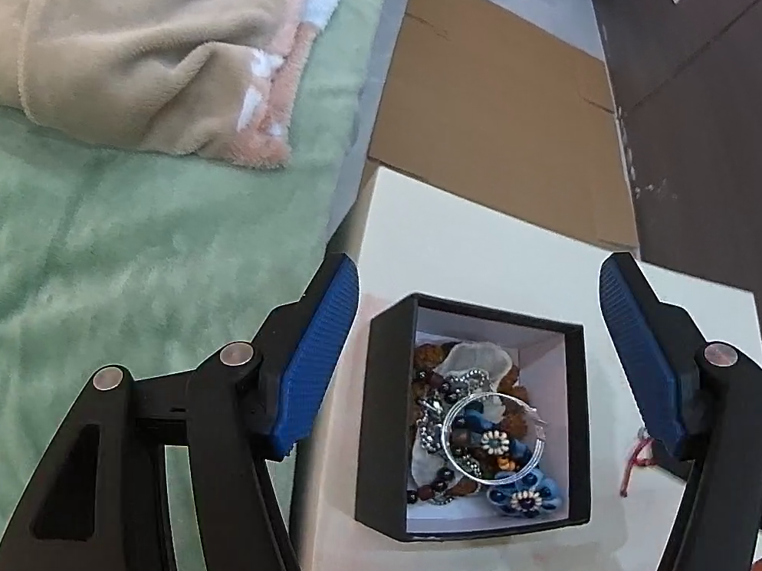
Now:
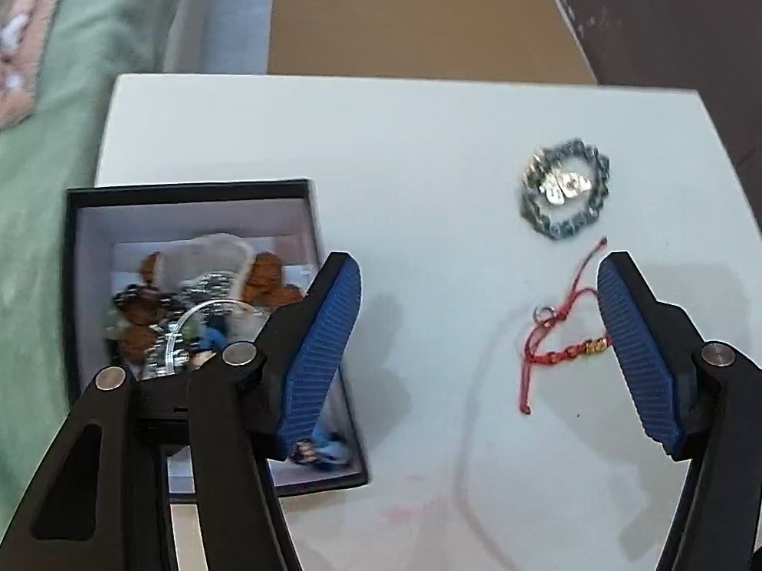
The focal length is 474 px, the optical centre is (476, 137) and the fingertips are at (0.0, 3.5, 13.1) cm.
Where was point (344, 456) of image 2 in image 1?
[559, 506]
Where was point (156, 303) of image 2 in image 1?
[436, 386]
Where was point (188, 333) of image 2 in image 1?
[460, 413]
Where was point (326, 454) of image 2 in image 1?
[546, 505]
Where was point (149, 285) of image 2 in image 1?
[432, 371]
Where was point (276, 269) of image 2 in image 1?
[515, 374]
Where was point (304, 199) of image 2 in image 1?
[561, 334]
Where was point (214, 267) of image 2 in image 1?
[477, 365]
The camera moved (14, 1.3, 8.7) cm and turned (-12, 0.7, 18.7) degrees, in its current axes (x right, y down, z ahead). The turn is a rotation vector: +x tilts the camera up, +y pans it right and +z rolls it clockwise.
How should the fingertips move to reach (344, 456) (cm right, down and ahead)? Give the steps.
In image 1: (559, 506)
Lens distortion: too large to triangulate
Depth by eye ~ 13.4 cm
Right of the camera ~ -4.6 cm
Down from the camera ~ 11.2 cm
From the fingertips = (right, down, depth) - fingertips = (-4.6, 11.2, 13.4) - (0.0, 3.5, 13.1) = (-4.6, 7.7, 0.3) cm
If I closed now, would that point be between the fingertips? no
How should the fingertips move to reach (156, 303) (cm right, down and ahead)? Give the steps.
In image 1: (436, 386)
Lens distortion: too large to triangulate
Depth by eye ~ 15.1 cm
Right of the camera ~ -13.0 cm
Down from the camera ~ 6.8 cm
From the fingertips = (right, down, depth) - fingertips = (-13.0, 6.8, 15.1) - (0.0, 3.5, 13.1) = (-13.0, 3.3, 2.0) cm
If I closed now, would that point be between the fingertips? no
